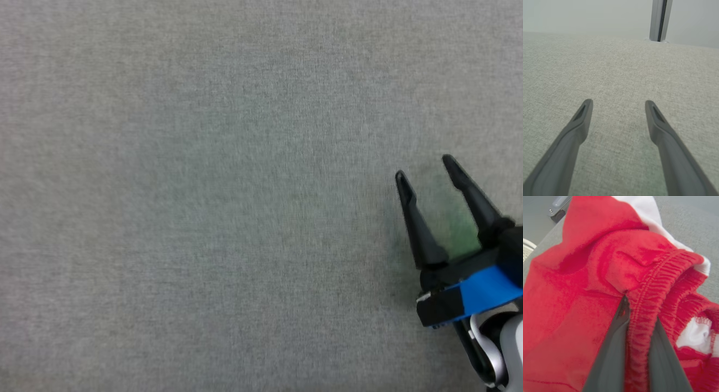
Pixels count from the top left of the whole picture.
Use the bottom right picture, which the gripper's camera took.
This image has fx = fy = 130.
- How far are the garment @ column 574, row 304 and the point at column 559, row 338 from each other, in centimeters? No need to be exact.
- 4 centimeters
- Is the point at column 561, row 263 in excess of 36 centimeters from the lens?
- no
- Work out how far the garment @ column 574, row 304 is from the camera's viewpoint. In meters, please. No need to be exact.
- 0.15 meters
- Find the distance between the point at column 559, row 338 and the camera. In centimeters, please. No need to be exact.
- 14 centimeters
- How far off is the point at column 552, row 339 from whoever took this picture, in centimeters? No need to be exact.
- 15 centimeters
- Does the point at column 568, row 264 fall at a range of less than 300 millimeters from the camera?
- yes
